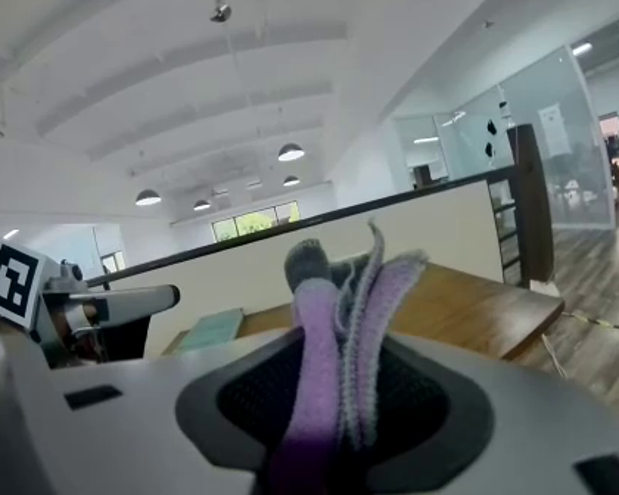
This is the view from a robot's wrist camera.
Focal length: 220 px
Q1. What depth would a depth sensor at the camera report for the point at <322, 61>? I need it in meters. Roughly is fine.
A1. Approximately 3.1 m.

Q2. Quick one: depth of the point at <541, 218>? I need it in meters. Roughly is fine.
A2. Depth: 1.0 m.

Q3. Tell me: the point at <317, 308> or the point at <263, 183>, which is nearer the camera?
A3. The point at <317, 308>.

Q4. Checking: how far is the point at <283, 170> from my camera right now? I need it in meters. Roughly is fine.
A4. Estimated at 6.1 m.

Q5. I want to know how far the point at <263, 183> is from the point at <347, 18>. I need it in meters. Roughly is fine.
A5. approx 4.6 m

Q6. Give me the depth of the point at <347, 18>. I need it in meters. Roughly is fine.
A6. Approximately 2.2 m.

